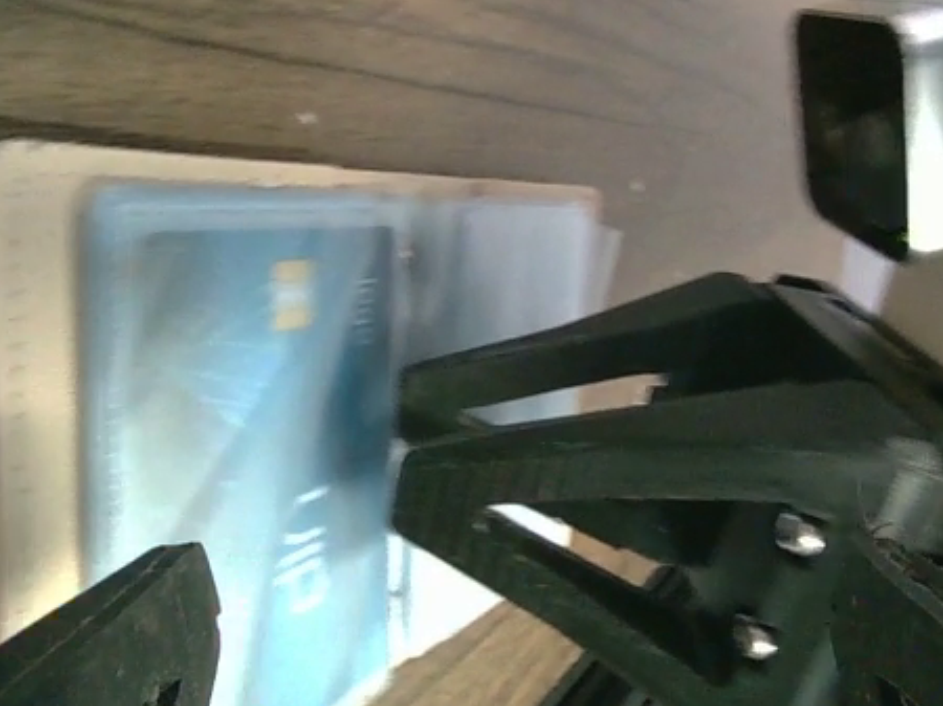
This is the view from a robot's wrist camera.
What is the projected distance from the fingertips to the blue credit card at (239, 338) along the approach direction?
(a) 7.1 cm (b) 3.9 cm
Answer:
(b)
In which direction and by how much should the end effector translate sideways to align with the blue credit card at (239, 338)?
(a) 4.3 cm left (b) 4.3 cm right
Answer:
(a)
